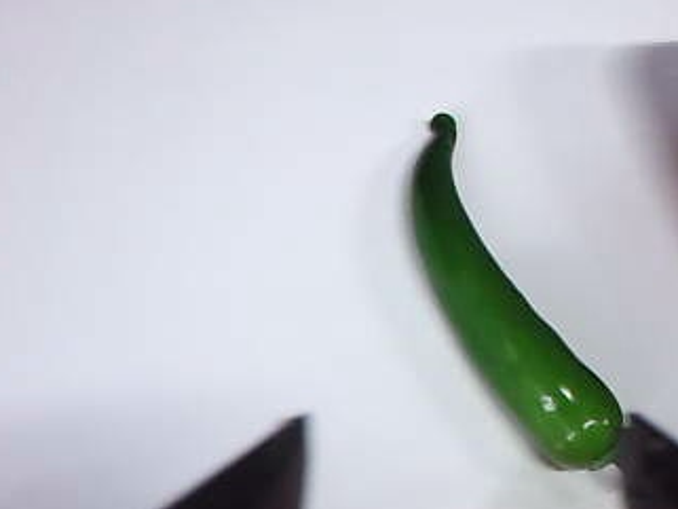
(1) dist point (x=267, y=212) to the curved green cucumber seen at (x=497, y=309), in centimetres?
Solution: About 9.8 cm, straight-line.
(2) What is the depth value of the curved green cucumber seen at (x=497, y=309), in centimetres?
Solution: Its depth is about 34.3 cm.
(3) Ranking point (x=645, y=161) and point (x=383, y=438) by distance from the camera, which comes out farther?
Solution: Probably point (x=645, y=161).
